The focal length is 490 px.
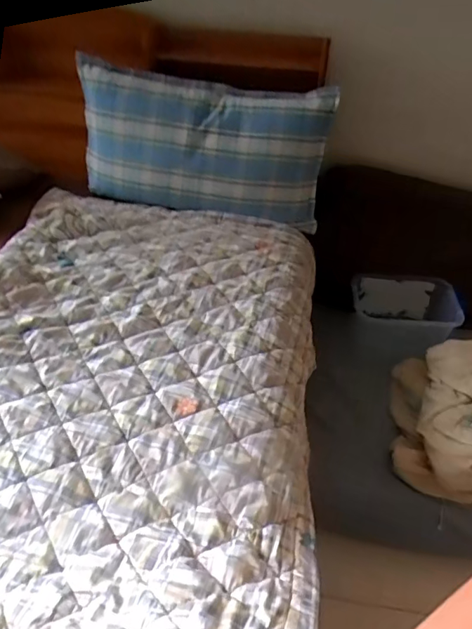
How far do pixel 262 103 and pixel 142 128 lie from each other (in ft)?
0.952

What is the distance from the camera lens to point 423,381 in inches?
51.02

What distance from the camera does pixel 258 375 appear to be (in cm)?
94.4

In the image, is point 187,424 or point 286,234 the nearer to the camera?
point 187,424

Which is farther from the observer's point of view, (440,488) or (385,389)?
(385,389)

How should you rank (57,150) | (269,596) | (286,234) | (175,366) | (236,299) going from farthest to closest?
(57,150) → (286,234) → (236,299) → (175,366) → (269,596)

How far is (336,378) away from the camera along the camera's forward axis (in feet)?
4.415

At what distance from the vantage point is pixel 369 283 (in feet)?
4.654

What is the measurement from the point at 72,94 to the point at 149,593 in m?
1.142

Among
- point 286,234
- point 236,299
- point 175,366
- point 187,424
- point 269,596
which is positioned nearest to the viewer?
point 269,596

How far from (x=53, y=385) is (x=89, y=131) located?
0.666m

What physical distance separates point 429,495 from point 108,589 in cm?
81.5

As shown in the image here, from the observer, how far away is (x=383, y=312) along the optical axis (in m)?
1.495

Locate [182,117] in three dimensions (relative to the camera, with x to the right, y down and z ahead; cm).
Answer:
(-12.5, -46.3, 114.2)

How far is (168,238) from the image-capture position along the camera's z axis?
119.2cm

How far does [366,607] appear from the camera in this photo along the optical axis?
1.071 meters

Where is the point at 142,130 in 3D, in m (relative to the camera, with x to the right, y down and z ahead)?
(-0.223, -0.443, 1.167)

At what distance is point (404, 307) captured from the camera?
1506mm

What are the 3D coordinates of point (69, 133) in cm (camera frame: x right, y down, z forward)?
(-45.8, -49.8, 133.8)

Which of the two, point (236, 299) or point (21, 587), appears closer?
point (21, 587)

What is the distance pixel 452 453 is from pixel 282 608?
0.702m

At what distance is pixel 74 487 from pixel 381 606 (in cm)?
75.3

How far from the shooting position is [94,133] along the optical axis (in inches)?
47.27
